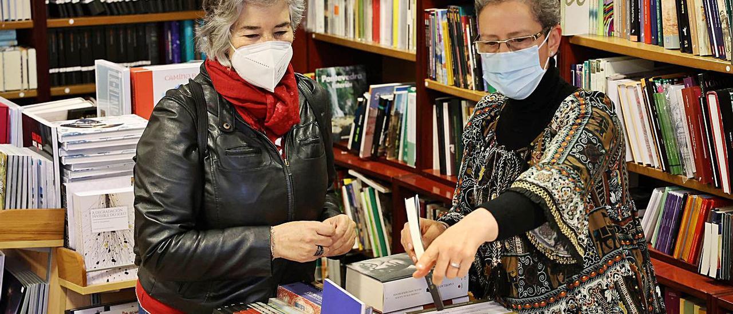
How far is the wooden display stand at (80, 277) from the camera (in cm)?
274.2
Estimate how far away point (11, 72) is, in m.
4.207
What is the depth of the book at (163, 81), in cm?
310.7
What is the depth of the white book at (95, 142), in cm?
277.9
